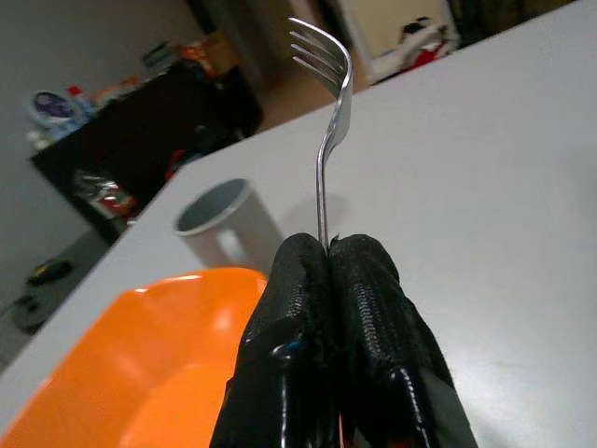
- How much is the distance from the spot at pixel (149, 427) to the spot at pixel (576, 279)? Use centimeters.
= 30.6
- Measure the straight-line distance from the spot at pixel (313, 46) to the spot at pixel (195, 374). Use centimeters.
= 26.1
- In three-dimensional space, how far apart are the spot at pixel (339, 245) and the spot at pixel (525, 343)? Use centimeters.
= 18.0
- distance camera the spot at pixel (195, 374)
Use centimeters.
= 29.6
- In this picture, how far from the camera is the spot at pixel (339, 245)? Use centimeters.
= 8.9
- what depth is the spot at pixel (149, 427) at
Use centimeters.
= 28.0
